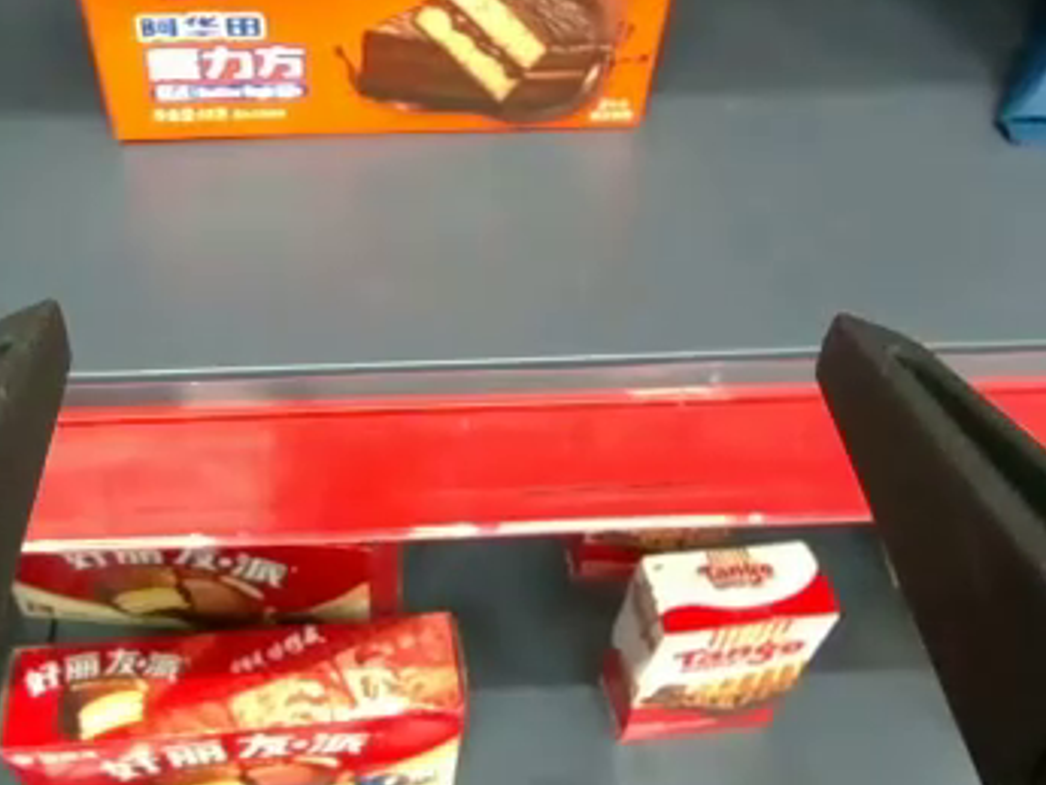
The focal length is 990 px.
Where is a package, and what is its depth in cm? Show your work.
Pixel: (307, 713)
Opposite edges: (0, 742), (465, 697)
Apparent size = √((465 - 0)² + (742 - 697)²) = 467 px
Physical size ≈ 24.2 cm
Distance = focal length × physical size / apparent size = 990 × 24.2 / 467 = 51.3 cm
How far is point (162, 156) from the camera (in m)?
0.326
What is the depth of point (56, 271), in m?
0.288
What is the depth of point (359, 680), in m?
0.529
